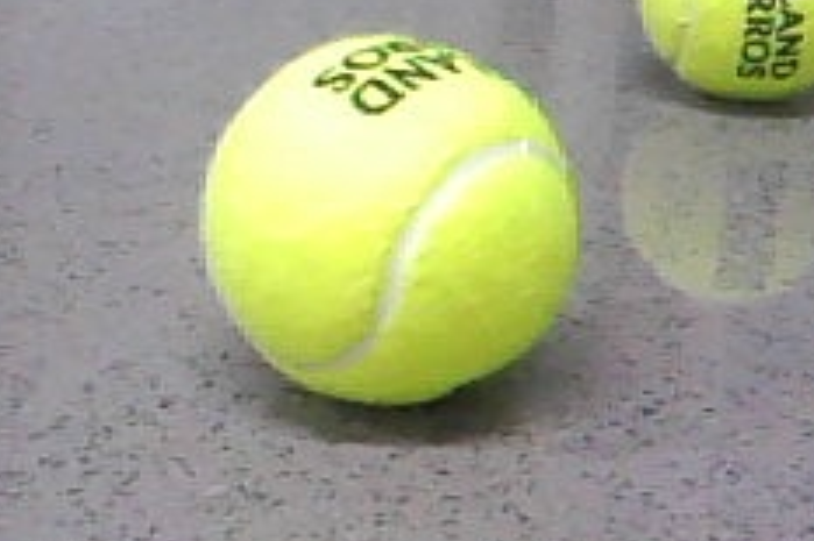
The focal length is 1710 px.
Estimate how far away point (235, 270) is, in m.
0.297
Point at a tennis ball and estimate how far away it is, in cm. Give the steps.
Position in the image: (389, 207)
Edges: (204, 219), (578, 219)
Size in pixels = 578 − 204 = 374 px
Physical size ≈ 6.6 cm
Distance = focal length × physical size / size in pixels = 1710 × 6.6 / 374 = 30.2 cm
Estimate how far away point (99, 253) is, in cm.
38.4
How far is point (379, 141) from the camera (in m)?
0.287
